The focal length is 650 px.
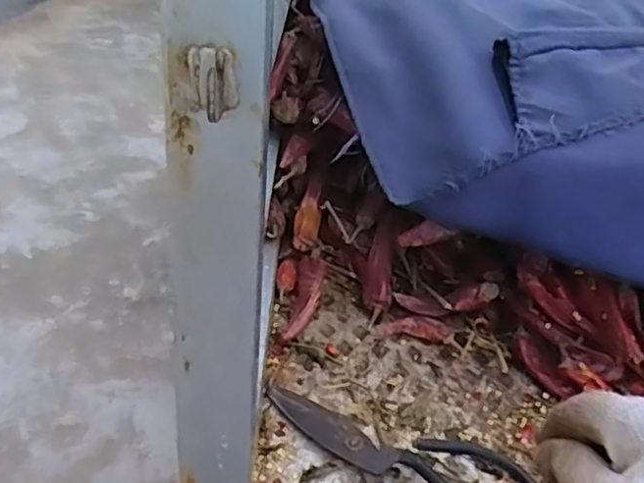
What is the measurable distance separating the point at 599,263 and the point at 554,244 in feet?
0.107

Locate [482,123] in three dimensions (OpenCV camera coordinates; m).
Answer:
(0.121, -0.089, 0.494)

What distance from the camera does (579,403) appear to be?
31.1 centimetres

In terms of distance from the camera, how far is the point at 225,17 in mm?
232

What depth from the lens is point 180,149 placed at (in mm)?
254

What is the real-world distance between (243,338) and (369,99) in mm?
297

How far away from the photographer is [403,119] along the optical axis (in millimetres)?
519

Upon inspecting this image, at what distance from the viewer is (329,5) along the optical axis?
22.92 inches

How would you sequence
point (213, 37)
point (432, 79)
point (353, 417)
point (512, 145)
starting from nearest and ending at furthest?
point (213, 37) < point (353, 417) < point (512, 145) < point (432, 79)

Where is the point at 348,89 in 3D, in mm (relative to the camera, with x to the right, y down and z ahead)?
(22, -126, 541)

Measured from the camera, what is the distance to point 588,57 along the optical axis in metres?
0.526

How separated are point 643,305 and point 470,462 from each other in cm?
17.5

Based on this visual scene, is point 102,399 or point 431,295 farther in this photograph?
point 102,399

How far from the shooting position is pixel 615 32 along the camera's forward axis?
582mm

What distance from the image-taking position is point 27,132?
7.242 ft

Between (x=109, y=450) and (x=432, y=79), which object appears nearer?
(x=432, y=79)

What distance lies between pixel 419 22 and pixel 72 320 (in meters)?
1.035

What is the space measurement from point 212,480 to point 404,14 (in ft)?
1.382

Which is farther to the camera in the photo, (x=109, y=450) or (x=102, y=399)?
(x=102, y=399)

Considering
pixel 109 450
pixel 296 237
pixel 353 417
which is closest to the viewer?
pixel 353 417

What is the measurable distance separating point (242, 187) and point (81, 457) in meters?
0.902

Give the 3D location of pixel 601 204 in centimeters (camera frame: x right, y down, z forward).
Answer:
(18.8, -2.5, 44.7)

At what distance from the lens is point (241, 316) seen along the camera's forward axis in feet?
0.947
